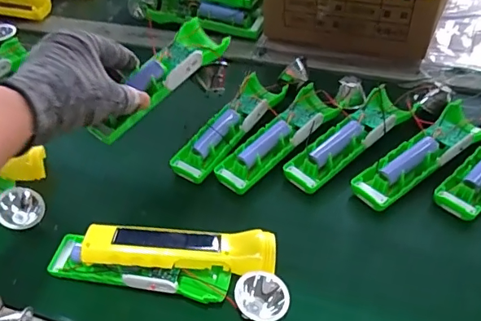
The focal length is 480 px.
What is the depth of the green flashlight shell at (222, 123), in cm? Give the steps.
Edges: (285, 82), (189, 182)
Actual span ≈ 15.3 cm
Apparent span = √((285 − 189)² + (182 − 82)²) = 139 px
Depth = focal length × actual span ÷ apparent span = 480 × 15.3 ÷ 139 = 52.8 cm
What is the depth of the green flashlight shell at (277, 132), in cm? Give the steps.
Edges: (226, 187), (321, 98)
Actual span ≈ 14.0 cm
Apparent span = √((321 − 226)² + (187 − 98)²) = 130 px
Depth = focal length × actual span ÷ apparent span = 480 × 14.0 ÷ 130 = 51.7 cm
